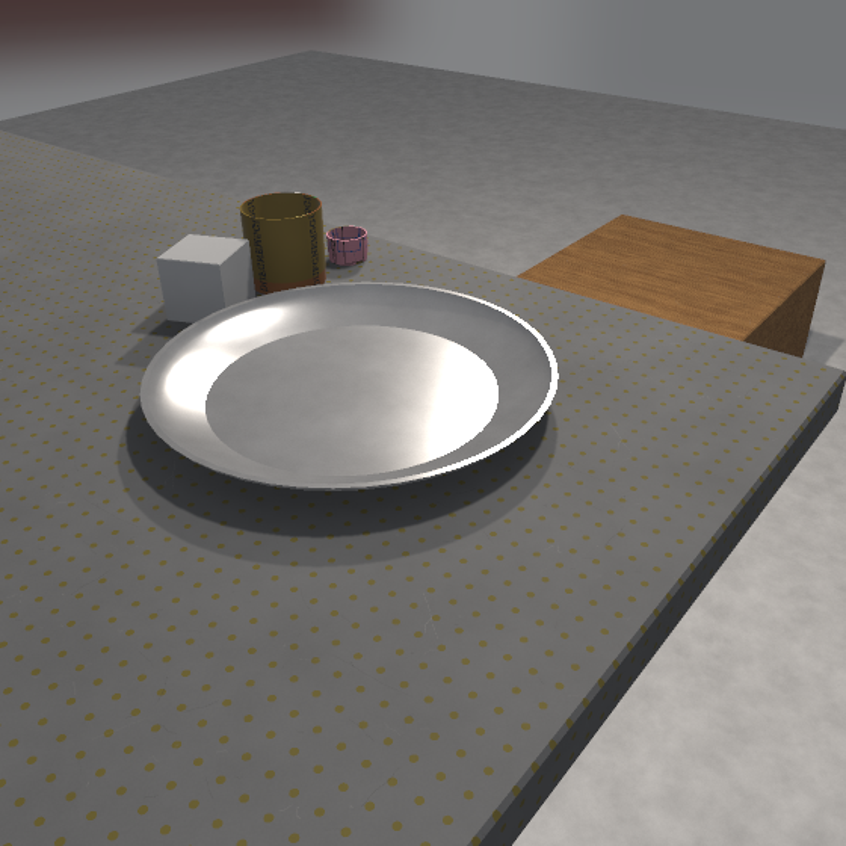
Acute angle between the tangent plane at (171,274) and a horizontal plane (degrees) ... 90
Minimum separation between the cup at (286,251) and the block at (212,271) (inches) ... 0.4
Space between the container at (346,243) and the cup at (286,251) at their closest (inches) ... 0.5
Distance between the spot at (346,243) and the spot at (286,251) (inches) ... 2.5
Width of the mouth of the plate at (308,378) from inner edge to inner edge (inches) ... 8.6
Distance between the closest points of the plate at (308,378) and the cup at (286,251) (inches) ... 1.2
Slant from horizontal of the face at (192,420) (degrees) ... 23
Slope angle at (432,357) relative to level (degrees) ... 0
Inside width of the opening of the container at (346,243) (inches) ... 1.1
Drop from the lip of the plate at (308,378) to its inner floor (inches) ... 0.6
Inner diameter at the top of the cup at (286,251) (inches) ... 2.1
